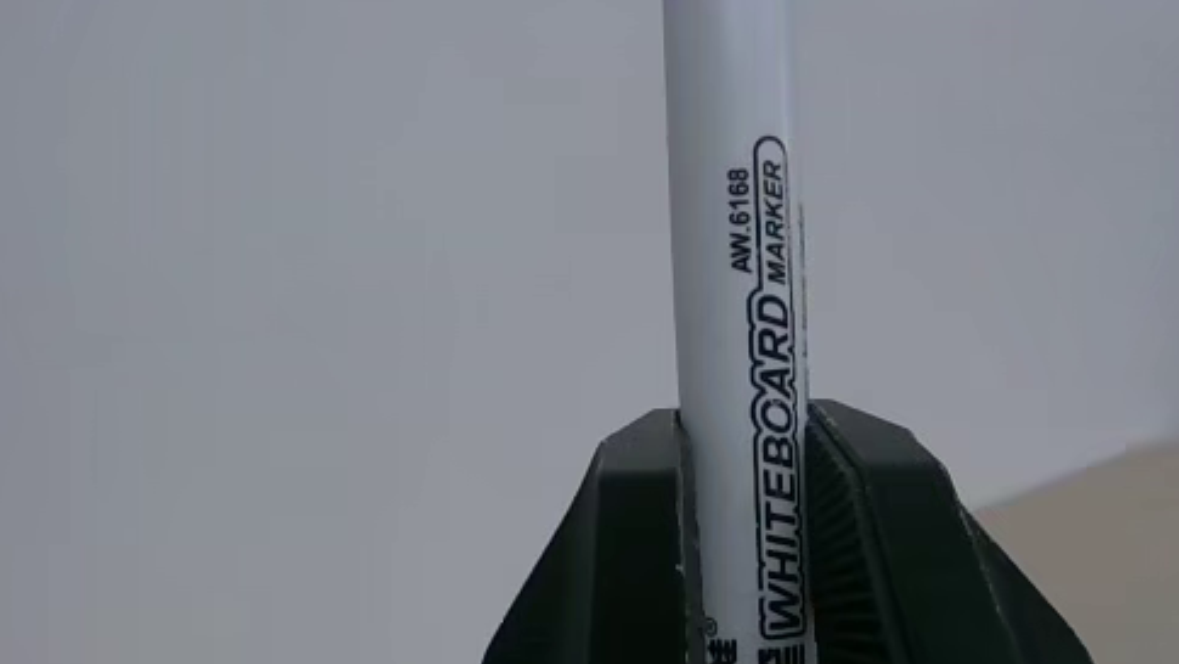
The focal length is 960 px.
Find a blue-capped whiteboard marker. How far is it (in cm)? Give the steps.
Location: (745, 473)
Endpoints: (682, 421), (809, 415)
Apparent size = √((809 − 682)² + (421 − 415)²) = 127 px
Real size ≈ 1.2 cm
Distance from the camera = focal length × real size / apparent size = 960 × 1.2 / 127 = 9.1 cm
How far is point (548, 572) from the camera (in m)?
0.069
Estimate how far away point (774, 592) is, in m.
0.089
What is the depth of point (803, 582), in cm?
9.0
